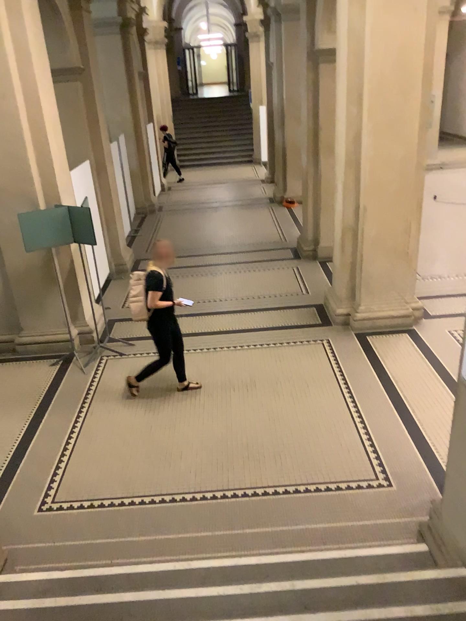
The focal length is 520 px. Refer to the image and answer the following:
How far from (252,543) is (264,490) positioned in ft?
1.84

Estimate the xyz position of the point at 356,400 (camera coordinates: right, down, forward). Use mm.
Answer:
(1204, 932, 4980)

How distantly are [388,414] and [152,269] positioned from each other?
8.38ft

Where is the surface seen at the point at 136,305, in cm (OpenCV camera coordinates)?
(-89, 2, 480)

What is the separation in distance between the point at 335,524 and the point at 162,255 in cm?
270

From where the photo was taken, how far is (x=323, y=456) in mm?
4312

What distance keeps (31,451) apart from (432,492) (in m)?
3.36

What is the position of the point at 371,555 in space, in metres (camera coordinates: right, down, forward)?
(0.87, 1.57, 3.22)

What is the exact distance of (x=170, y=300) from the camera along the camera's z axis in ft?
15.8

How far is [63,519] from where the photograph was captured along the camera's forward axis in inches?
151

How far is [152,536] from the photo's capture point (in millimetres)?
3648

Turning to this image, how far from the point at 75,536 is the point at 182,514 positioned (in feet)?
2.54

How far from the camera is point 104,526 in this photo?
12.4 ft

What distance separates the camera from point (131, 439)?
466 cm

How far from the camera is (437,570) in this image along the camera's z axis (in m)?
2.97

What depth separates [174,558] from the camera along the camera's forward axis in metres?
3.35

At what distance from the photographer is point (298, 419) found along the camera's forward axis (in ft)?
15.7
